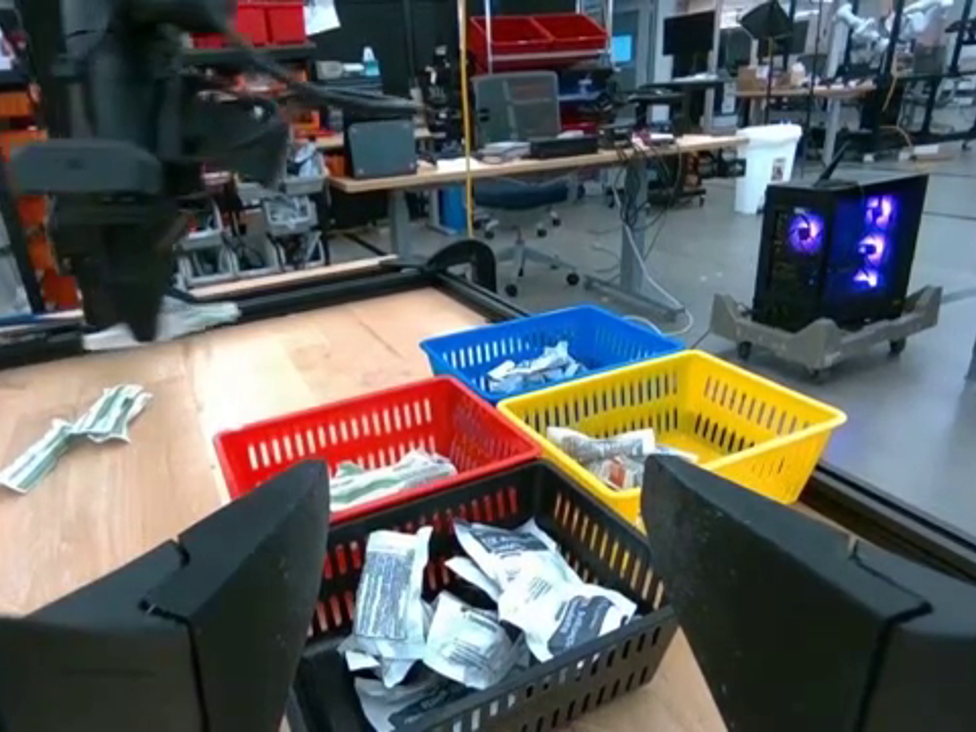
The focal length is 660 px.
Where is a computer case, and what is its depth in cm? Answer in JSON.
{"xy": [838, 234], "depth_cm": 216.2}
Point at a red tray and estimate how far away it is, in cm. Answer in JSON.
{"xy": [428, 413], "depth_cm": 42.3}
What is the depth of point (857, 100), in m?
4.627
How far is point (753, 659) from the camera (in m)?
0.077
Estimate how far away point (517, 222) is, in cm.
403.7
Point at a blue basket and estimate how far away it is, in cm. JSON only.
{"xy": [608, 342], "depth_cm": 50.3}
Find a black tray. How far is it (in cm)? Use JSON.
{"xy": [564, 688], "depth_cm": 24.0}
